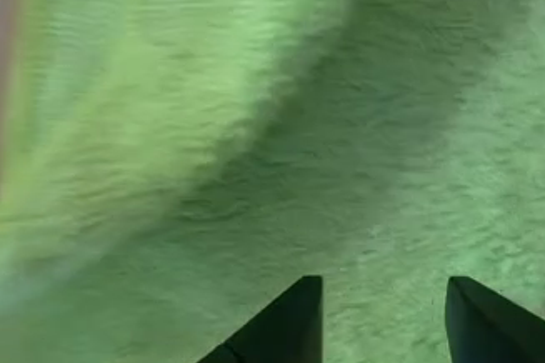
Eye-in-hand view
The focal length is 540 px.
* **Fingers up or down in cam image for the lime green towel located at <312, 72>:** up
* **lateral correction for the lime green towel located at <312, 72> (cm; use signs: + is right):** -1.8
